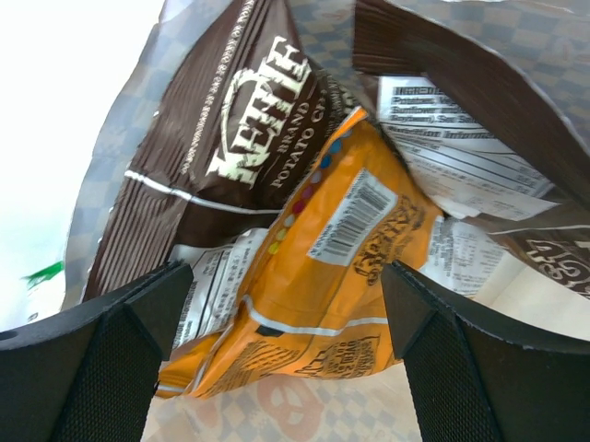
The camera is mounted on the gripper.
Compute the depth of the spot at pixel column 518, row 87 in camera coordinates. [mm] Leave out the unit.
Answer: 72
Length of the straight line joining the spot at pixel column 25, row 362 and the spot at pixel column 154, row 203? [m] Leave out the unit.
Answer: 0.070
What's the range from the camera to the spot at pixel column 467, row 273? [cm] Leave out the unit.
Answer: 28.9
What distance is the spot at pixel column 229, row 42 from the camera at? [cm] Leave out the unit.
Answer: 11.3
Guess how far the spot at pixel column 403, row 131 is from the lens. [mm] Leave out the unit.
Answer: 114
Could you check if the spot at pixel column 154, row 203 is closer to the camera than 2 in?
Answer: no
